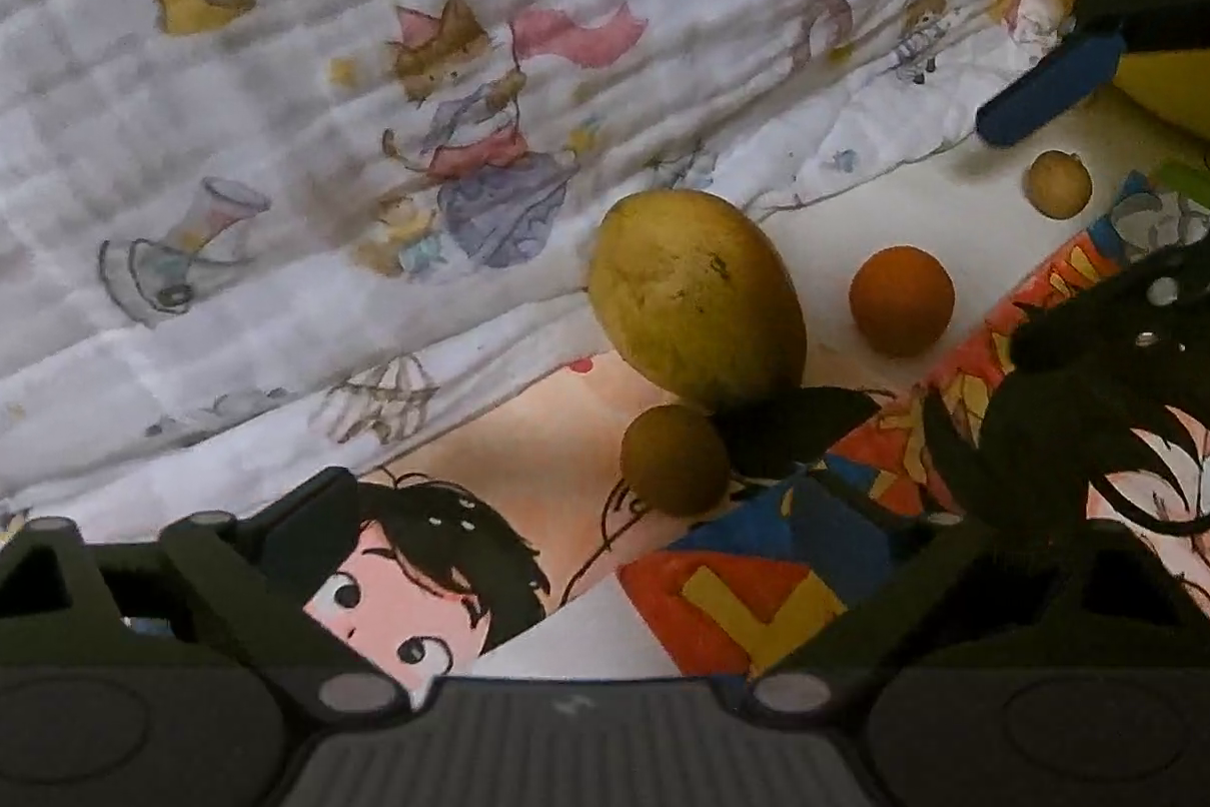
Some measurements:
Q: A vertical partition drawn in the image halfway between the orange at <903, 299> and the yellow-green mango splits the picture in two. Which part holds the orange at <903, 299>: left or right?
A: right
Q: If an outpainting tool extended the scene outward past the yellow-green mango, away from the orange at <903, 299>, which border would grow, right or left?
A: left
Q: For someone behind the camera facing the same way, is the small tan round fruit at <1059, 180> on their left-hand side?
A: no
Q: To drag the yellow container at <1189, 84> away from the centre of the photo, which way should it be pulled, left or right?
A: right
